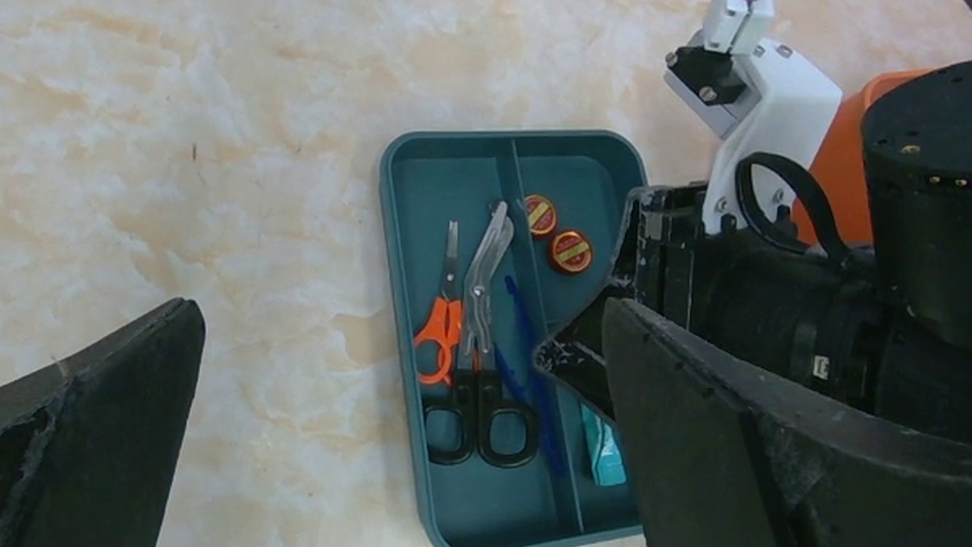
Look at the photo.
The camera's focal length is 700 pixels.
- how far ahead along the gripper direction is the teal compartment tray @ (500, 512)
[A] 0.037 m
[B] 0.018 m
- A
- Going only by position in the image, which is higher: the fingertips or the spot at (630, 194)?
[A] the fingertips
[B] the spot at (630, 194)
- B
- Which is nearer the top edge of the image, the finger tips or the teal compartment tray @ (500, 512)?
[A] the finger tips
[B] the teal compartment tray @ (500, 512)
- A
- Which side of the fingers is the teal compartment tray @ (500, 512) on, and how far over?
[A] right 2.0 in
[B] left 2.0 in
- A
